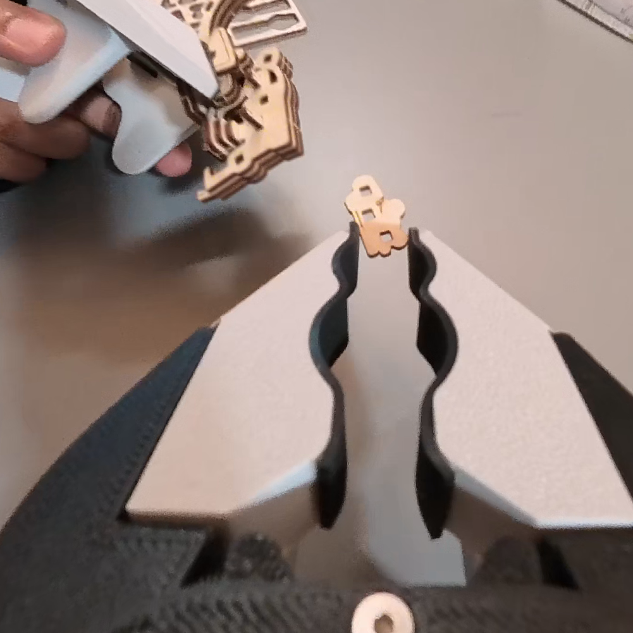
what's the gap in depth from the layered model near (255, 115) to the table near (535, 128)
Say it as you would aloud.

eight centimetres

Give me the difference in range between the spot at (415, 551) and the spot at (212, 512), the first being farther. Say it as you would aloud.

ten centimetres

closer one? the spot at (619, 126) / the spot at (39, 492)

the spot at (39, 492)

